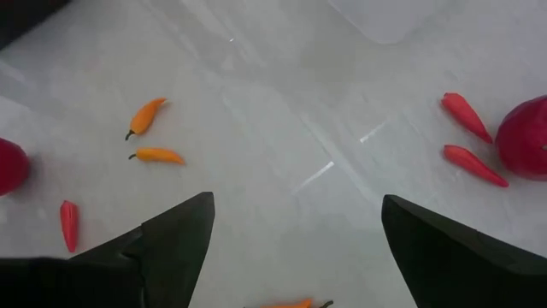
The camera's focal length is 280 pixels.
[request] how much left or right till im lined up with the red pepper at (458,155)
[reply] Probably 153 millimetres right.
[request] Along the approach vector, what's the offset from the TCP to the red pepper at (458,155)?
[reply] Approx. 136 millimetres.
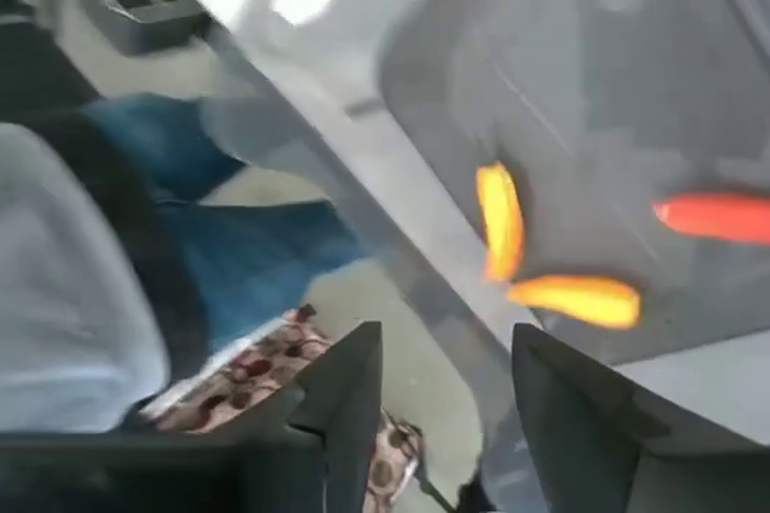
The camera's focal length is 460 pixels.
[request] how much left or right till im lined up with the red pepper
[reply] Probably 97 millimetres right.
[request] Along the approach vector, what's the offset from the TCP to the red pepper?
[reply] Approx. 48 millimetres.
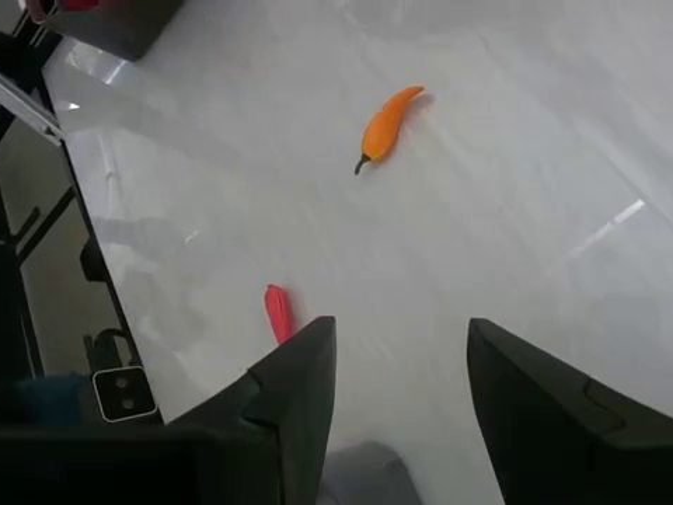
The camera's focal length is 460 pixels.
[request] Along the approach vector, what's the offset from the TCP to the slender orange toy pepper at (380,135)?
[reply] Approx. 195 millimetres.
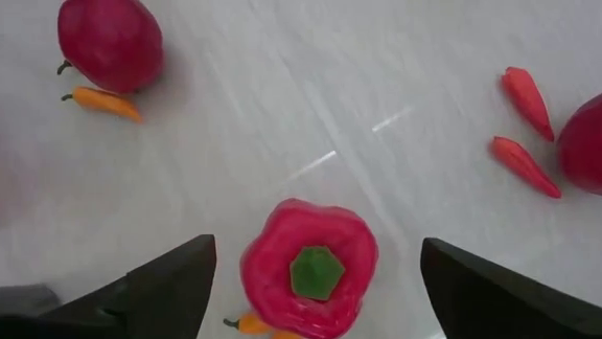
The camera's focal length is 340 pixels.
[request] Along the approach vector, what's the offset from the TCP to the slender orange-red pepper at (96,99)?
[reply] Approx. 170 millimetres.
